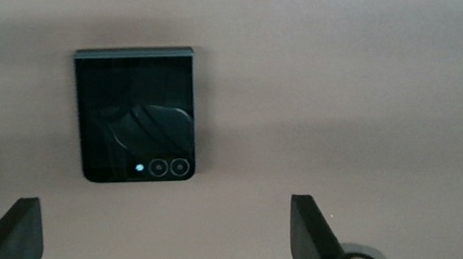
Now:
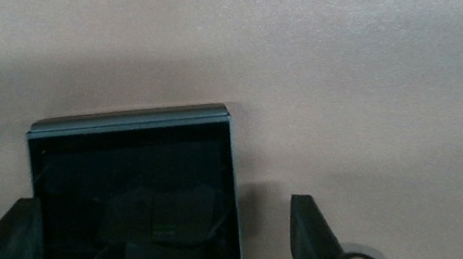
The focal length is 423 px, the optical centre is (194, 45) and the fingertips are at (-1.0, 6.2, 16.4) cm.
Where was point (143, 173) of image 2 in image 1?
[141, 82]
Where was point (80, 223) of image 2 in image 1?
[103, 108]
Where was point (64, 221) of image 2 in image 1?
[94, 106]
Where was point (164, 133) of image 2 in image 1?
[154, 60]
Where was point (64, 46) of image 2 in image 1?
[96, 5]
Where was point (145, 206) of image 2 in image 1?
[139, 104]
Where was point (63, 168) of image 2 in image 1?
[94, 76]
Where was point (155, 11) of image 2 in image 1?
out of view
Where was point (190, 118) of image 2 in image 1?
[169, 53]
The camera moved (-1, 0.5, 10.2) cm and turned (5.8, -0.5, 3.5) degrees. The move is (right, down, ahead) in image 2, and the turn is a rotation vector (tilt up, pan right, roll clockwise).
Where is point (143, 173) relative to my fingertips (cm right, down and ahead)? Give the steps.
Same point in image 1: (141, 82)
Lens distortion: small
Without the rotation = (141, 82) rotated by (-5.8, 0.5, -3.5) degrees = (148, 129)
Parallax in y = 129 - 173 = -44 px
Pixels from centre = 129 - 45 = 84 px
Depth = (focal length * move down - pixels from centre * move ahead) / parallax = (423 * 0.5 - 84 * 10.2) / (-44) = (211.5 - 856.8) / (-44) = -645.3 / (-44) = 14.7 cm
Right of the camera = (x - centre x) * depth / focal length = (143 - 194) * 14.7 / 423 = -1.8 cm
Down from the camera = (y - centre y) * depth / focal length = (173 - 45) * 14.7 / 423 = 4.4 cm
Offset = (right, down, depth) - fingertips = (-1.8, 4.4, 14.7) - (-1.0, 6.2, 16.4) = (-0.8, -1.8, -1.7) cm
Between the fingers? no
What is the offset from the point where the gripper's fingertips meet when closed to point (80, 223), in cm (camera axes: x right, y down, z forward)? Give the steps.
Same point in image 1: (103, 108)
Lens distortion: small
Without the rotation = (103, 108) rotated by (-5.8, 0.5, -3.5) degrees = (110, 158)
Parallax in y = 158 - 223 = -65 px
Pixels from centre = 158 - 45 = 113 px
Depth = (focal length * move down - pixels from centre * move ahead) / parallax = (423 * 0.5 - 113 * 10.2) / (-65) = (211.5 - 1152.6) / (-65) = -941.1 / (-65) = 14.5 cm
Right of the camera = (x - centre x) * depth / focal length = (80 - 194) * 14.5 / 423 = -3.9 cm
Down from the camera = (y - centre y) * depth / focal length = (223 - 45) * 14.5 / 423 = 6.1 cm
Offset = (right, down, depth) - fingertips = (-3.9, 6.1, 14.5) - (-1.0, 6.2, 16.4) = (-2.9, -0.1, -1.9) cm
Between the fingers? maybe
